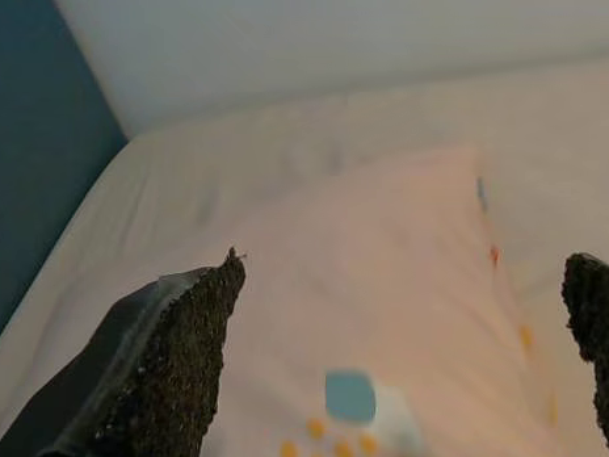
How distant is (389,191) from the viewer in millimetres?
380

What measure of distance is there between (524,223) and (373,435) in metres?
0.368

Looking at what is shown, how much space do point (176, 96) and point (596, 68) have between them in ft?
2.152

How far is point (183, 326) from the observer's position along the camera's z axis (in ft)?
0.273

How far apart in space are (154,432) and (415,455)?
0.155m

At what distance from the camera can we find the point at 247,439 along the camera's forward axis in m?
0.220

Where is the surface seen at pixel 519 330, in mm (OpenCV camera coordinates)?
(125, 60, 299)

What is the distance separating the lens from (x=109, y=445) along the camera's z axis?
62 millimetres

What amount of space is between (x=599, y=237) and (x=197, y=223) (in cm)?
45.0

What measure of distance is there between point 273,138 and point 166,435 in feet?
2.398

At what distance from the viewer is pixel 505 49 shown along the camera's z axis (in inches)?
31.23

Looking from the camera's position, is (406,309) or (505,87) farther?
(505,87)

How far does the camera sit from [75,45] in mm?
819

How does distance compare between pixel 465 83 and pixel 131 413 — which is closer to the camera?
pixel 131 413

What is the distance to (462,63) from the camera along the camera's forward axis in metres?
0.811

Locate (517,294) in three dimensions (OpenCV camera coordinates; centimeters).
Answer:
(18.5, 5.8, 44.4)

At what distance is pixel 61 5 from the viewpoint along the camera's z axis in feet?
2.631

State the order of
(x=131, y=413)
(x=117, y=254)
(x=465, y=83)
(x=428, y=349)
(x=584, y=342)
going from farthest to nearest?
1. (x=465, y=83)
2. (x=117, y=254)
3. (x=428, y=349)
4. (x=584, y=342)
5. (x=131, y=413)

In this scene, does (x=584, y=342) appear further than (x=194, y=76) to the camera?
No

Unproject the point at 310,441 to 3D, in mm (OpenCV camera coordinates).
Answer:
(2, 86, 211)

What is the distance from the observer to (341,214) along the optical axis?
35.1 cm

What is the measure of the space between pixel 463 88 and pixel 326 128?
0.713ft

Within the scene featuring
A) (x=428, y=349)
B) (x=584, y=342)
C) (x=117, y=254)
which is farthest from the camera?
(x=117, y=254)
